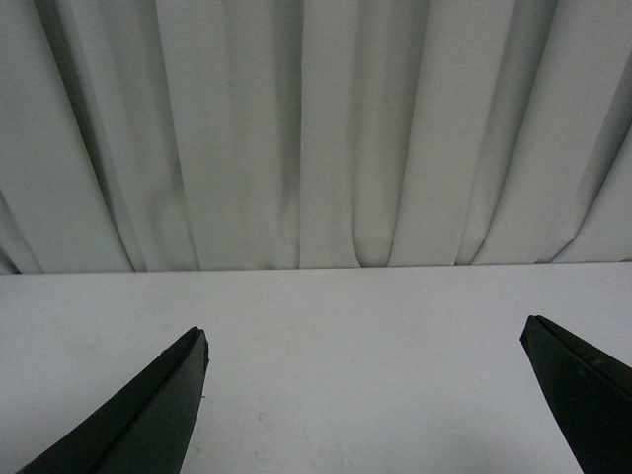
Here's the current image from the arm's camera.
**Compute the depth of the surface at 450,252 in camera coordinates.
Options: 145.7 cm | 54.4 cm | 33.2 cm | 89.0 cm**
54.4 cm

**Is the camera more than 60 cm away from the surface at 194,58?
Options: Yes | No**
No

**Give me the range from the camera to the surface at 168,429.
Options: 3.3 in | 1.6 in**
3.3 in

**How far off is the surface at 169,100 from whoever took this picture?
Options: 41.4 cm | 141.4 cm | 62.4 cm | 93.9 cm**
41.4 cm

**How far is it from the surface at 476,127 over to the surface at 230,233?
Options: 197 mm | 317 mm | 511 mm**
317 mm

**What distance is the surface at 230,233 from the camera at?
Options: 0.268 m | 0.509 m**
0.509 m

